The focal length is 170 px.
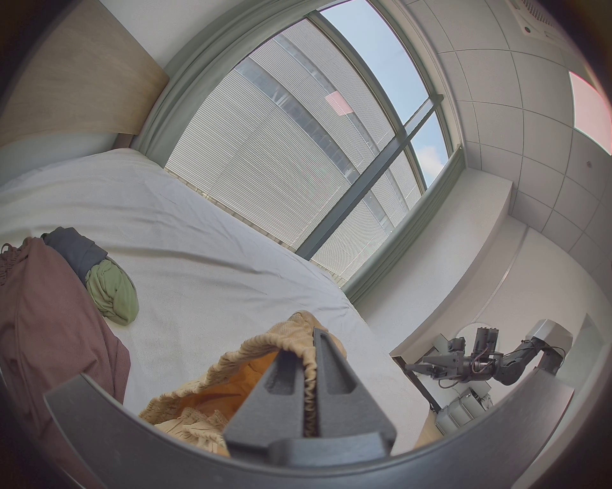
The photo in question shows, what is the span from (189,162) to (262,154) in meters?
0.521

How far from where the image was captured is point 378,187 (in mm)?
1534

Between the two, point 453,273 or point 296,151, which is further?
point 453,273

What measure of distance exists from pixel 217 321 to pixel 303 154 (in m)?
1.259

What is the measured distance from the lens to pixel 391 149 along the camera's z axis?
54.28 inches

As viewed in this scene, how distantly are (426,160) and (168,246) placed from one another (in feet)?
8.341

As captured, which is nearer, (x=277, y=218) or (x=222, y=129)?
(x=222, y=129)

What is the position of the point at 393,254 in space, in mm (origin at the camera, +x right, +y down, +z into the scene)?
(1074, 120, 1880)

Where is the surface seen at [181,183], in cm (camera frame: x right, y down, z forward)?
(-77.3, -38.5, 84.6)

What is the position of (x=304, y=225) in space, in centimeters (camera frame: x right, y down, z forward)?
(-0.8, -18.4, 154.2)

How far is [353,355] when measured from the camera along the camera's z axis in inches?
25.99

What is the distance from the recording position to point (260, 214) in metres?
1.318

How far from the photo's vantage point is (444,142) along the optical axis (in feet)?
5.468

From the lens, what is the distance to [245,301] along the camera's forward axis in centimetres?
50.8

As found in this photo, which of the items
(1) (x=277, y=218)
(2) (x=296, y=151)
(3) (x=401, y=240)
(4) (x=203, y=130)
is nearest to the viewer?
(4) (x=203, y=130)

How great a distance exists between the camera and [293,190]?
4.361 feet

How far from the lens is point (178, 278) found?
0.370m

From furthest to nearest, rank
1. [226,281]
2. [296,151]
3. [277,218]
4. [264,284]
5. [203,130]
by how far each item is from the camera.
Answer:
[277,218] → [296,151] → [203,130] → [264,284] → [226,281]

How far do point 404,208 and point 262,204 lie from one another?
165.6 cm

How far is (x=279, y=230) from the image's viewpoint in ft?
4.808

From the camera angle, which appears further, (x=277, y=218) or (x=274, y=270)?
(x=277, y=218)

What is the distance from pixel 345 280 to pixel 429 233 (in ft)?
4.254

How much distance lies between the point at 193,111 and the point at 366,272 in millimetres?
2141
